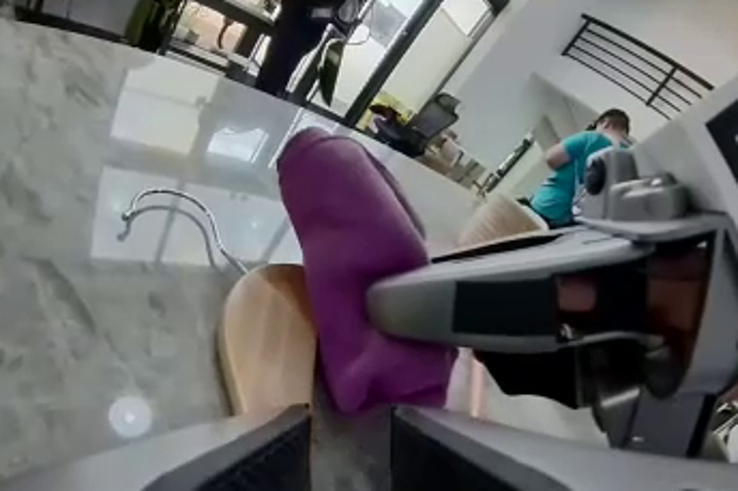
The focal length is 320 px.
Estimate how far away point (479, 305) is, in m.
0.109
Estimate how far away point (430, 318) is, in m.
0.119
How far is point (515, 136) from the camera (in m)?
5.248
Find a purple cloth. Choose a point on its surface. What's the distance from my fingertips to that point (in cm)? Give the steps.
Where the fingertips would meet: at (374, 395), depth ~ 11.0 cm
Purple cloth: at (350, 215), depth ~ 14.6 cm
Forward = object depth - fingertip depth = 14.6 - 11.0 = 3.6 cm
Right of the fingertips ~ -0.8 cm
Down from the fingertips ~ -6.7 cm
Straight-line distance = sqrt(forward**2 + right**2 + down**2) = sqrt(3.6**2 + (-0.8)**2 + (-6.7)**2) = 7.6 cm
